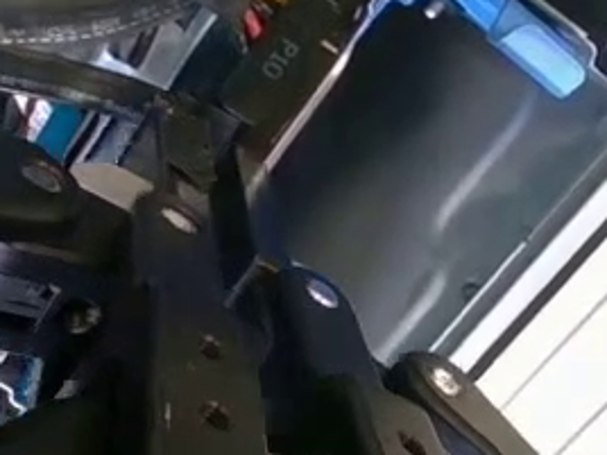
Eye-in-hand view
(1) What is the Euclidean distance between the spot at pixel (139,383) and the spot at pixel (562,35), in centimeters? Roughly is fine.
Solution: 10 centimeters.
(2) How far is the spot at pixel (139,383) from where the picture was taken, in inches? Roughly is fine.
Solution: 3 inches.
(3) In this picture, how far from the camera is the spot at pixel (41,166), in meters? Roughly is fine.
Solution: 0.11 meters.
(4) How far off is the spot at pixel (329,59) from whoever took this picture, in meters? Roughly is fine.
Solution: 0.16 meters.
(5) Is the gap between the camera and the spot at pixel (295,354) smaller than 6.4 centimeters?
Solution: No.
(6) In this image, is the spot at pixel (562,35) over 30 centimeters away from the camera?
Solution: No.
